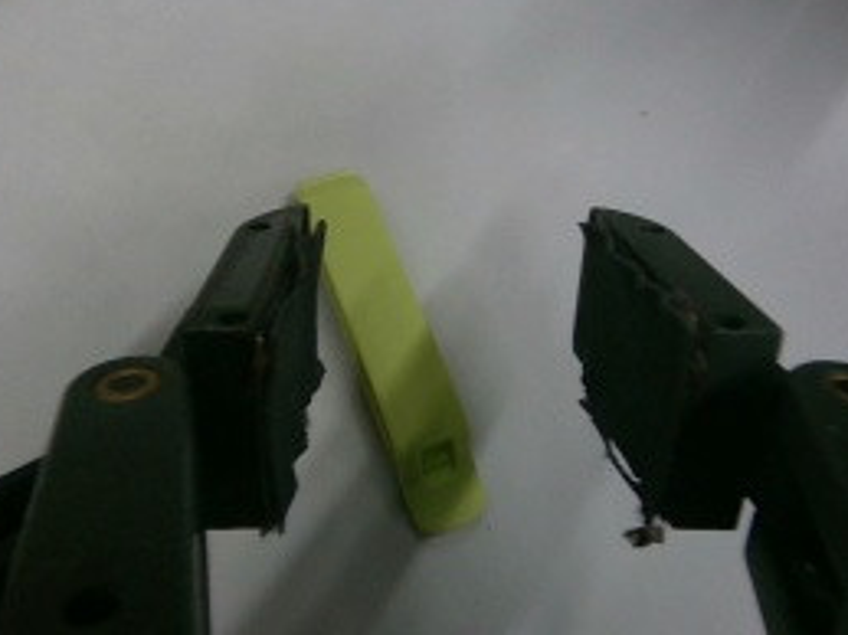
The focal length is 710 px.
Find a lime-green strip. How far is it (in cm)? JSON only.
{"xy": [410, 387], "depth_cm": 11.9}
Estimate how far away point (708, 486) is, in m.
0.078
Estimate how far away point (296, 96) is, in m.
0.151
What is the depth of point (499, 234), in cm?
14.4
